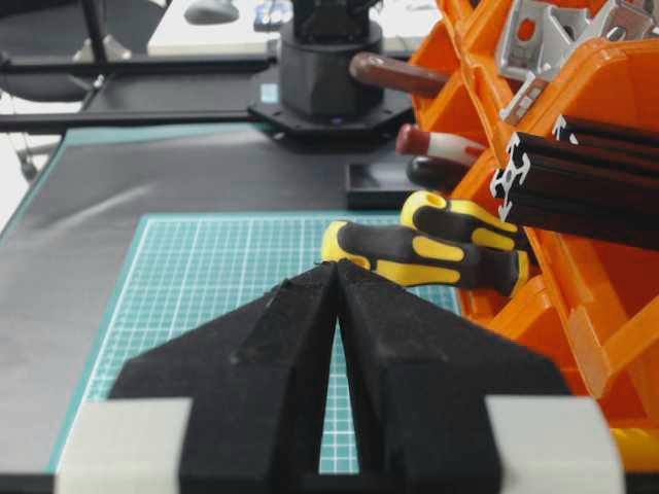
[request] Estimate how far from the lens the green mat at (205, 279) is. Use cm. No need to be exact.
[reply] 55 centimetres.
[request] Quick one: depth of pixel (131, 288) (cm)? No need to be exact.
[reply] 54 centimetres.
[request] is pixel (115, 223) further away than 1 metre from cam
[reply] No.
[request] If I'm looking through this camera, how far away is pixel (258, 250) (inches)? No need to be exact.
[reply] 23 inches.
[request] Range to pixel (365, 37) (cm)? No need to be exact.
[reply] 70 centimetres.
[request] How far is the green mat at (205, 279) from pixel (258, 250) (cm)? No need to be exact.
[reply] 6 centimetres.
